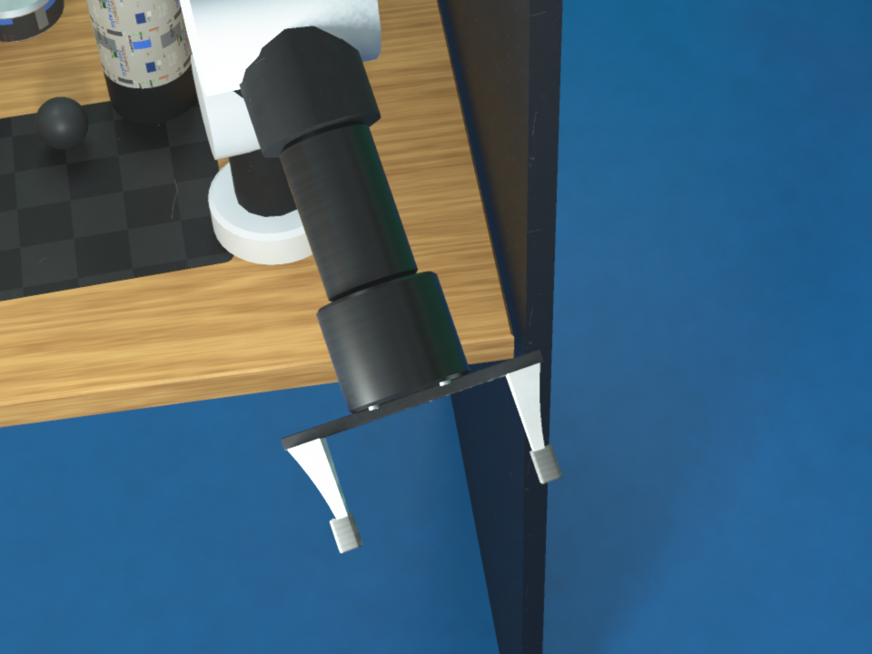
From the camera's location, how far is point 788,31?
2.56 m

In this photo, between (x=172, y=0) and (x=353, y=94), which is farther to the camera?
(x=172, y=0)

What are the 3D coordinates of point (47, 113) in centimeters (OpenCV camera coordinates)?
(-31.2, -17.1, 141.4)

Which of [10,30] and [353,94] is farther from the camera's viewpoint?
[10,30]

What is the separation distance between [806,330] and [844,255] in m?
0.14

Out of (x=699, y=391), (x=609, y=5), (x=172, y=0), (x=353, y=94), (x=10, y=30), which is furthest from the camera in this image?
(x=609, y=5)

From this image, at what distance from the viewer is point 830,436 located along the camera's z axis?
210.1 cm

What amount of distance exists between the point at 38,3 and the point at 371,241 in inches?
31.94

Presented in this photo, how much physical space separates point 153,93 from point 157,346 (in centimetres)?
24.1

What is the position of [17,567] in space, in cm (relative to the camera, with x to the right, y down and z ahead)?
(-48.0, 27.6, 202.1)

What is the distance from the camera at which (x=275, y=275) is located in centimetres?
135.2

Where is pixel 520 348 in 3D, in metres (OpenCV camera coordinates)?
(0.064, 0.016, 1.341)

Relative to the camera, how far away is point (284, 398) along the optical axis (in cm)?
216.3

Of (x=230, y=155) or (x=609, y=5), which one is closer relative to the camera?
(x=230, y=155)

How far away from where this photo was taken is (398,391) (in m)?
0.79

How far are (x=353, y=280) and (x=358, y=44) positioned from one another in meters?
0.11

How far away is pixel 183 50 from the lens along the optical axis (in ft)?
4.68

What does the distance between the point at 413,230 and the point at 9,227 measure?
320mm

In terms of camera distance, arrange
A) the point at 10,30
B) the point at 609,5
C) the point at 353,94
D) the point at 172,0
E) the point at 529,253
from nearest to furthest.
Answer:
1. the point at 353,94
2. the point at 529,253
3. the point at 172,0
4. the point at 10,30
5. the point at 609,5

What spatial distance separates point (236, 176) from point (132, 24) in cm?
16.1

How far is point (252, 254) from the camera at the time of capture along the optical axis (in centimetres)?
134.7

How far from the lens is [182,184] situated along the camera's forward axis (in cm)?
141.5

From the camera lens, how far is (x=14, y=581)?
2009mm
